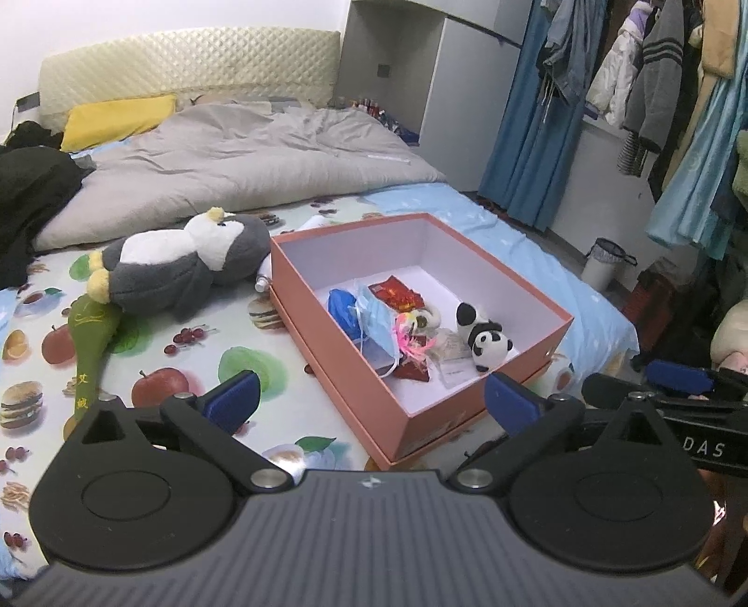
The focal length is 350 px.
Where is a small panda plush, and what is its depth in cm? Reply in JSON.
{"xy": [489, 344], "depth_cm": 46.4}
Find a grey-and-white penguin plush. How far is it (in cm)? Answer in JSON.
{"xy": [146, 272], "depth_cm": 42.0}
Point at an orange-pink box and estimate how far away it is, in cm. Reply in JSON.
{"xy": [398, 420], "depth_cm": 29.7}
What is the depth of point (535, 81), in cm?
191.3
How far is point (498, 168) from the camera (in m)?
2.433
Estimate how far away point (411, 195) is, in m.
1.009
